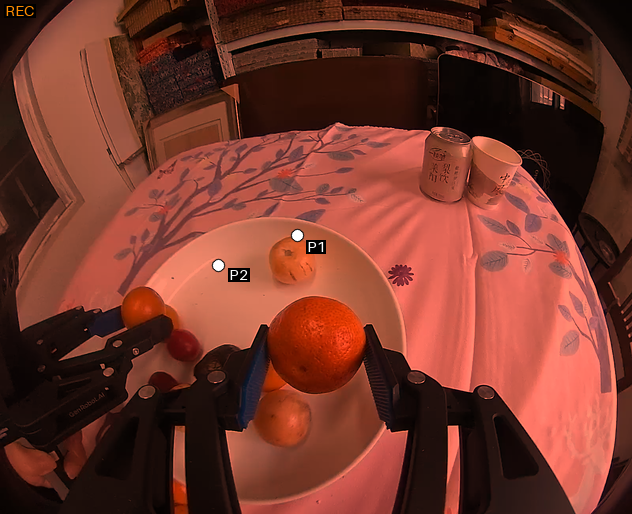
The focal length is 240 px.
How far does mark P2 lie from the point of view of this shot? around 249 mm
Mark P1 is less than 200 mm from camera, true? no
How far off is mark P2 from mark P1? around 93 mm
